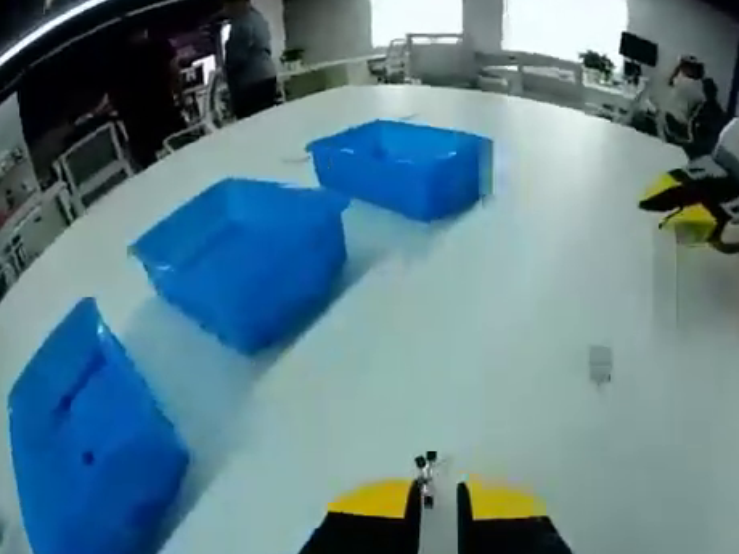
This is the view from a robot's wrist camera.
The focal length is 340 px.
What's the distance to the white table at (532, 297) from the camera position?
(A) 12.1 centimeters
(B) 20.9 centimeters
B
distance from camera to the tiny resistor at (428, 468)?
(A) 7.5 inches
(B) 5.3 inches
B
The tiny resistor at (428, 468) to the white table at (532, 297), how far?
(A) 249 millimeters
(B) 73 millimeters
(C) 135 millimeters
C
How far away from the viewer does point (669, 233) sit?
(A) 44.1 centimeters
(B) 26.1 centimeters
B
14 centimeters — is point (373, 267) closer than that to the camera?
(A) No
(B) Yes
A
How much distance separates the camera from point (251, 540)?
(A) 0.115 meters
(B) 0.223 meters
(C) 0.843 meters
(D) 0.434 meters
A
